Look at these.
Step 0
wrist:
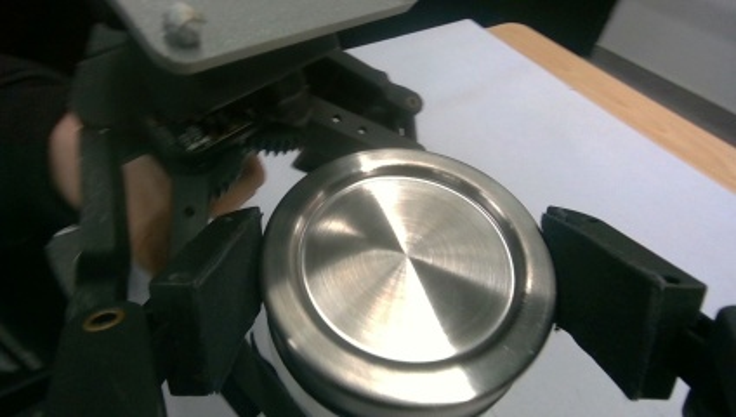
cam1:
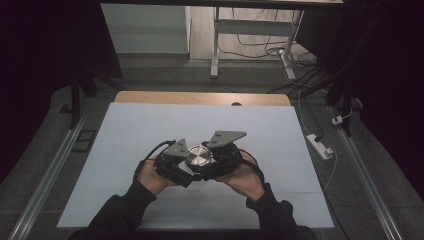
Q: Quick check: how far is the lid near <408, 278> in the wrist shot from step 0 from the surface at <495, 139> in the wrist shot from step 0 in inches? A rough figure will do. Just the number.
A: 13
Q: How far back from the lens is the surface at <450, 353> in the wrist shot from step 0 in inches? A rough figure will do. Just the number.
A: 3
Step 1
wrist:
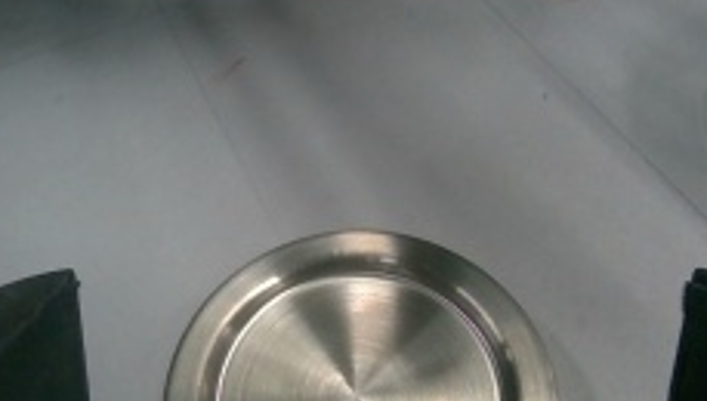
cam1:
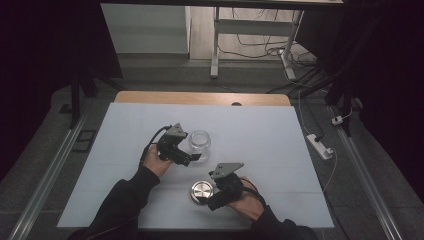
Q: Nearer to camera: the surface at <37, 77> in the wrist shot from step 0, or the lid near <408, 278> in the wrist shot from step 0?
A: lid near <408, 278> in the wrist shot from step 0
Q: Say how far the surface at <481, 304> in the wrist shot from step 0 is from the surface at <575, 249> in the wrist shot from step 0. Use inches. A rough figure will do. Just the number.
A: 1
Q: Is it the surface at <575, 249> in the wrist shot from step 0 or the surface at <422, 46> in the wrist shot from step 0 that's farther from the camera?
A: surface at <422, 46> in the wrist shot from step 0
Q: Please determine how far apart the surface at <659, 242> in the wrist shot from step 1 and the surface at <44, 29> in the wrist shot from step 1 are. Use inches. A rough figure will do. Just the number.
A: 8
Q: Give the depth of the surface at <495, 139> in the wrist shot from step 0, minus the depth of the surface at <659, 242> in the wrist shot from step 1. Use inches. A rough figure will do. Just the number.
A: 9
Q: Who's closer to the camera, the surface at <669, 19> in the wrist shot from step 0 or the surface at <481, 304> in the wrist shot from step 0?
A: surface at <481, 304> in the wrist shot from step 0
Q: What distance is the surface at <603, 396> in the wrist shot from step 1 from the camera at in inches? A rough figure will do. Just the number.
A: 5
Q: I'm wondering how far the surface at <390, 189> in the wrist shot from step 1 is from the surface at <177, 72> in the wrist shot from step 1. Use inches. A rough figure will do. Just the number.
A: 3
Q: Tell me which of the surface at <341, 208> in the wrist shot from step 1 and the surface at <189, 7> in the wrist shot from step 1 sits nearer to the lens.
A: surface at <341, 208> in the wrist shot from step 1
